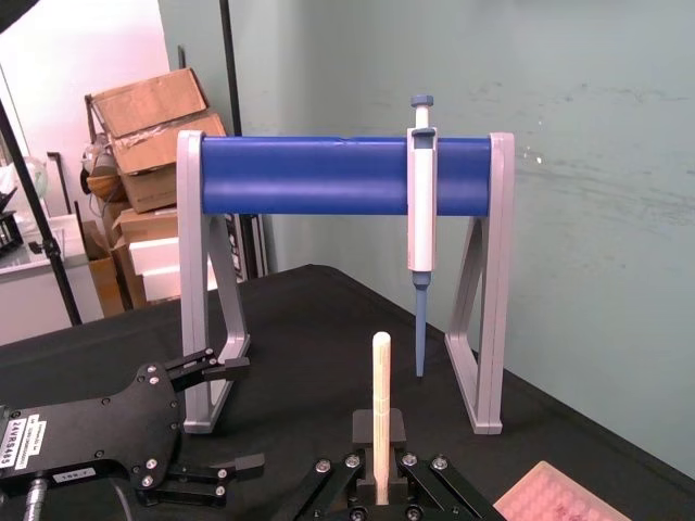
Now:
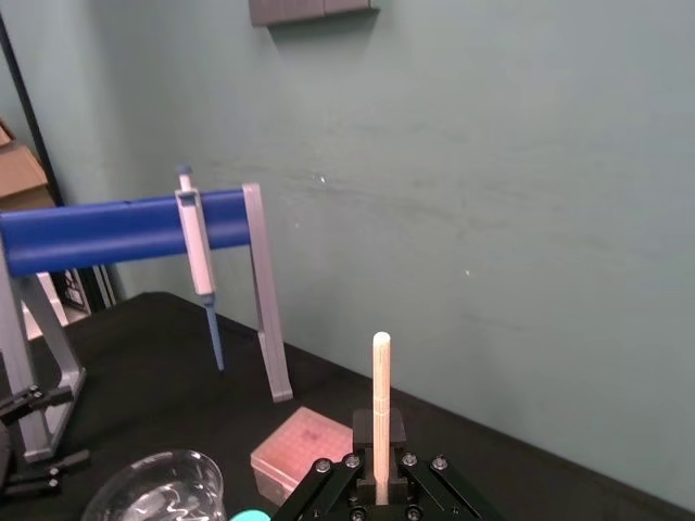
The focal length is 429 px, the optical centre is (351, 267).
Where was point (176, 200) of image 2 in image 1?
[406, 140]
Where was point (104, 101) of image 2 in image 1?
[294, 68]
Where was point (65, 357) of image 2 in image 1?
[234, 319]
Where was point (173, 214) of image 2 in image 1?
[396, 160]
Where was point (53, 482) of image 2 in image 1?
[220, 490]
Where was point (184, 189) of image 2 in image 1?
[419, 126]
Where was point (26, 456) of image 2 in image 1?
[185, 425]
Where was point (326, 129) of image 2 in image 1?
[560, 94]
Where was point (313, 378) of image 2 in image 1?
[525, 411]
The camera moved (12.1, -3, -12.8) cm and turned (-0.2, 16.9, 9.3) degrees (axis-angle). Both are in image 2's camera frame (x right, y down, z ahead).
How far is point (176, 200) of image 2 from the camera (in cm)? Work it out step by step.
Same point in image 1: (406, 140)
Lens distortion: small
Without the rotation = (406, 140) rotated by (0.2, -16.9, -9.3) degrees = (257, 140)
Parallax in x = 257 - 176 = 81 px
Pixels from centre = 257 - 351 = -94 px
Depth = (focal length * move right - pixels from centre * move ahead) / parallax = (429 * 12.1 - (-94) * (-12.8)) / 81 = (5190.9 - 1203.2) / 81 = 3987.7 / 81 = 49.2 cm
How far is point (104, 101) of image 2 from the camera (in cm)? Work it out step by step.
Same point in image 1: (294, 68)
Lens distortion: small
Without the rotation = (294, 68) rotated by (0.2, -16.9, -9.3) degrees = (120, 70)
Parallax in y = 70 - 101 = -31 px
Pixels from centre = 70 - 267 = -197 px
Depth = (focal length * move down - pixels from centre * move ahead) / parallax = (429 * (-3) - (-197) * (-12.8)) / (-31) = (-1287 - 2521.6) / (-31) = -3808.6 / (-31) = 122.9 cm
